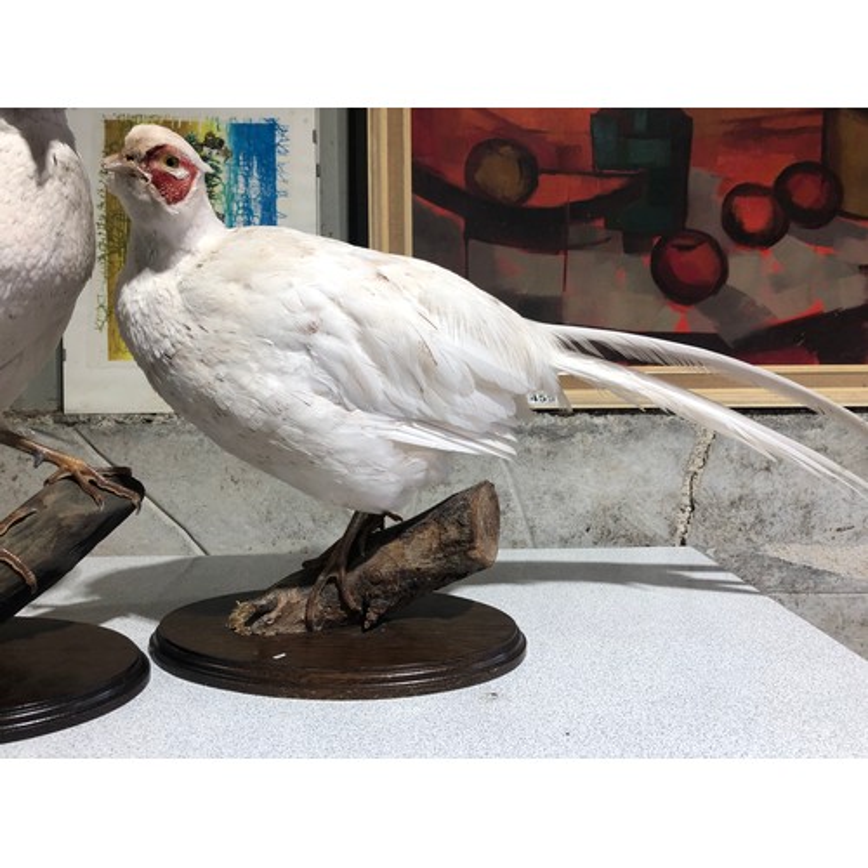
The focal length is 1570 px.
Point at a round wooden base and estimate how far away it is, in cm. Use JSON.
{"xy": [342, 653], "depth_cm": 97.0}
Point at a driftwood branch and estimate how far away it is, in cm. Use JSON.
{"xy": [386, 570], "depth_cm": 100.8}
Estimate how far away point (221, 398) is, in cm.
94.5
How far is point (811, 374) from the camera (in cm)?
131.2
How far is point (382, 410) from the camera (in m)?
0.971
